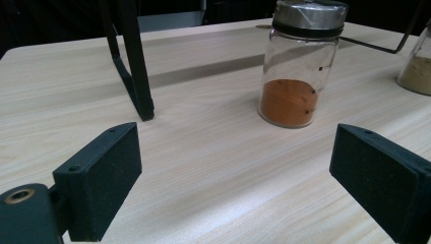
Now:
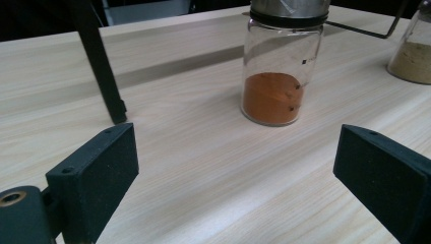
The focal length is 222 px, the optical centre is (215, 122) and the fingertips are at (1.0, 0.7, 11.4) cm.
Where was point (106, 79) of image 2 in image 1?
[139, 77]
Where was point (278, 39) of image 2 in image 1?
[296, 48]
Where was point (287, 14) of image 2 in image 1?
[307, 26]
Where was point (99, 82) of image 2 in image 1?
[132, 79]
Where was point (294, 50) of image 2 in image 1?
[310, 59]
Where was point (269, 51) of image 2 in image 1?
[288, 59]
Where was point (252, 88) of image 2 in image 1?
[270, 93]
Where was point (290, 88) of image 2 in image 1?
[305, 94]
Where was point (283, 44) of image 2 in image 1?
[300, 53]
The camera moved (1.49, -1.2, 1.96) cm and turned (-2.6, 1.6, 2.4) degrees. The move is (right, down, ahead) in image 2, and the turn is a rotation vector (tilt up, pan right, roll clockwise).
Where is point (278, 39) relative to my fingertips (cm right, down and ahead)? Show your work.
In image 1: (296, 48)
Lens distortion: small, but the shift is too small to rely on once the turn is undone
Estimated depth ≈ 17.4 cm
Right of the camera = (x - centre x) × depth / focal length = (278 - 215) × 17.4 / 222 = 4.9 cm
Down from the camera = (y - centre y) × depth / focal length = (39 - 122) × 17.4 / 222 = -6.5 cm
From the fingertips = (right, down, depth) - fingertips = (4.9, -6.5, 17.4) - (1.0, 0.7, 11.4) = (3.9, -7.2, 6.0) cm
Would the fingertips close on that exact spot? no
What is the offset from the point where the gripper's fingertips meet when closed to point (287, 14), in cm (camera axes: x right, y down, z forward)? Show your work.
In image 1: (307, 26)
Lens distortion: small
Without the rotation = (307, 26) rotated by (2.6, -1.6, -2.4) degrees = (297, 11)
Shift in x = 297 - 287 = 10 px
Pixels from centre = 297 - 215 = 82 px
Depth = (focal length × move right - pixels from centre × move ahead) / shift = (222 × 1.49 - 82 × 1.96) / 10 = (330.78 - 160.72) / 10 = 170.06 / 10 = 17.0 cm
Right of the camera = (x - centre x) × depth / focal length = (287 - 215) × 17.0 / 222 = 5.5 cm
Down from the camera = (y - centre y) × depth / focal length = (14 - 122) × 17.0 / 222 = -8.3 cm
From the fingertips = (right, down, depth) - fingertips = (5.5, -8.3, 17.0) - (1.0, 0.7, 11.4) = (4.5, -9.0, 5.6) cm
Would the fingertips close on that exact spot? no
